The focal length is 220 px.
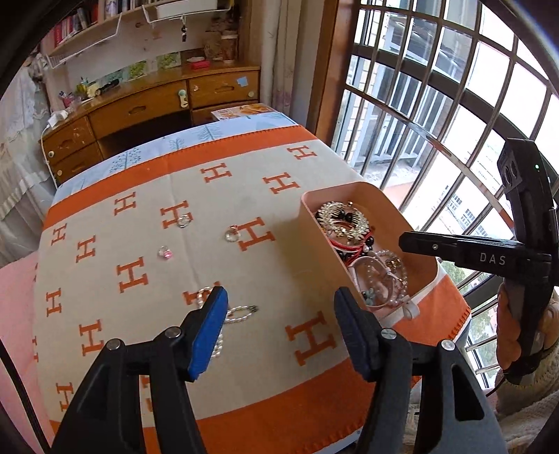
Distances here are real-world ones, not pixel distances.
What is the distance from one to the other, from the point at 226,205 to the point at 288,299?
163mm

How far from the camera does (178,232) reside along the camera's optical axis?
274 mm

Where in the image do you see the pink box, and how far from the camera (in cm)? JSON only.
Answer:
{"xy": [325, 251], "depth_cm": 23.4}

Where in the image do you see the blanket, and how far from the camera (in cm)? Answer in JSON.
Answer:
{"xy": [139, 209], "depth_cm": 29.4}

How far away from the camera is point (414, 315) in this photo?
0.623 ft

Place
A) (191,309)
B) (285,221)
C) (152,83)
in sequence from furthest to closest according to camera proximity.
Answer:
(152,83)
(285,221)
(191,309)

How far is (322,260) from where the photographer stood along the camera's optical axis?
0.248 m

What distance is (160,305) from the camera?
0.209m

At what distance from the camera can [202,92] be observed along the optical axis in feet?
2.601

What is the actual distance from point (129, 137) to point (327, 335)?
3.723ft

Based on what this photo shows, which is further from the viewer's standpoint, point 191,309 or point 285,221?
point 285,221

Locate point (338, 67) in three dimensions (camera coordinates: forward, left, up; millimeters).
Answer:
(662, -234, 641)

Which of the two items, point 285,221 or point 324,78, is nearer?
point 285,221

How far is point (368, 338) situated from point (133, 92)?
42.41 inches

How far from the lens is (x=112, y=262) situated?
0.233 meters

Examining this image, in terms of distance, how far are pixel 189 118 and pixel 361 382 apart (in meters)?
1.118

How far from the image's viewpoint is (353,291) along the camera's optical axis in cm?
19.5

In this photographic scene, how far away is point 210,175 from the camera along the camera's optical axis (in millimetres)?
351

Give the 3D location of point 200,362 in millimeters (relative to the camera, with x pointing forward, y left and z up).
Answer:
(61, 28, -48)

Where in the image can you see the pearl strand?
(237, 313)
